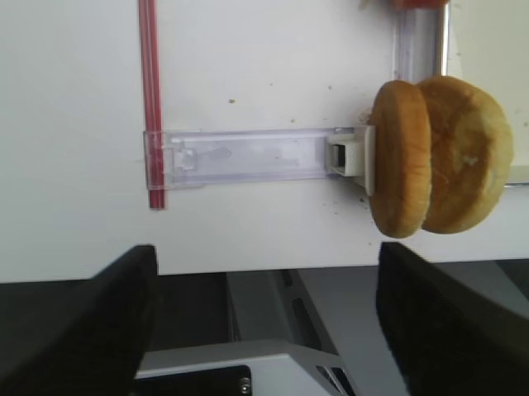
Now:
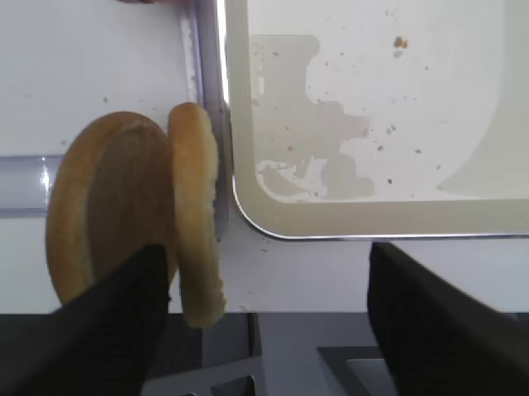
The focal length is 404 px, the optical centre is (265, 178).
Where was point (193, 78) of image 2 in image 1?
[395, 72]
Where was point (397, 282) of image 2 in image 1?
on the gripper
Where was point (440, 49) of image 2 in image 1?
out of view
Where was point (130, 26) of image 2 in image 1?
[354, 34]
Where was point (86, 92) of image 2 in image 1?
[315, 82]
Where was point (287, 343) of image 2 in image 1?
[364, 342]
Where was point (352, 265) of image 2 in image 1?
[499, 218]
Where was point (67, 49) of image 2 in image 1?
[306, 50]
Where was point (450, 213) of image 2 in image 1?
out of view
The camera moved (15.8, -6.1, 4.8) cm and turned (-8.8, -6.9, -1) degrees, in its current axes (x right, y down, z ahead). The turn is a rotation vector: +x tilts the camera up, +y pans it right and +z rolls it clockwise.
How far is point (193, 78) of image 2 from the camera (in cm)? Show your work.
Same point in image 1: (395, 72)
Lens distortion: small
Without the rotation = (395, 72) rotated by (8.8, 6.9, 1) degrees = (463, -2)
Disparity in x = 463 − 193 = 270 px
Pixels from centre = 463 − 265 = 198 px
Depth = (focal length × move right − pixels from centre × move ahead) / disparity = (404 × 15.8 − 198 × 4.8) / 270 = (6383.2 − 950.4) / 270 = 5432.8 / 270 = 20.1 cm
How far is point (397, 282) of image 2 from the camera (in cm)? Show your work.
Same point in image 1: it moves with the camera, so can't triangulate
Depth ≈ 9.6 cm
